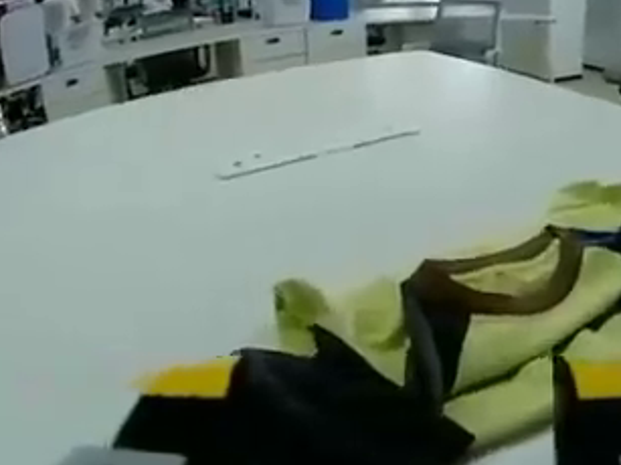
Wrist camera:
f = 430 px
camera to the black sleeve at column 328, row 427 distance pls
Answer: 18.5 centimeters
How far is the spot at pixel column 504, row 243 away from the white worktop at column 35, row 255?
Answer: 48.5 centimeters
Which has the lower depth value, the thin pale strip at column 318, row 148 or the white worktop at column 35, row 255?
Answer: the white worktop
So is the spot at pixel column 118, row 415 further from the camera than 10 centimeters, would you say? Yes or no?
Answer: yes
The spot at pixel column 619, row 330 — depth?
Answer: 23.2 centimeters
